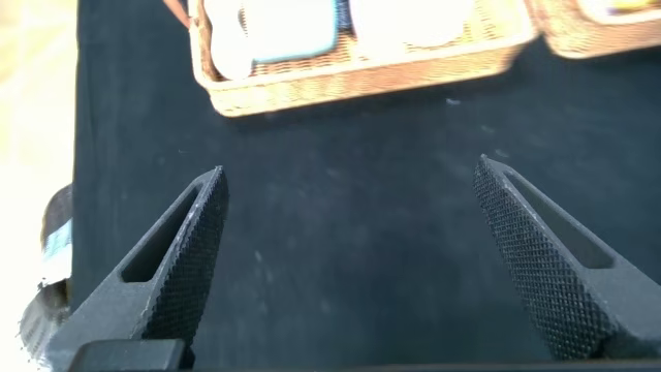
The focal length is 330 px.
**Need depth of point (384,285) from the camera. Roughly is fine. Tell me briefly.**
I'd say 38 centimetres.

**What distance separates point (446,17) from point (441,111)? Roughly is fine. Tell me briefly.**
About 13 centimetres, straight-line.

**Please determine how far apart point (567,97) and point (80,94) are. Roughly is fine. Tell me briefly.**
My estimate is 67 centimetres.

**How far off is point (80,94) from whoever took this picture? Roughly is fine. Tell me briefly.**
Close to 45 centimetres.

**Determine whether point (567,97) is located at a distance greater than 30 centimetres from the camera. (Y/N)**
Y

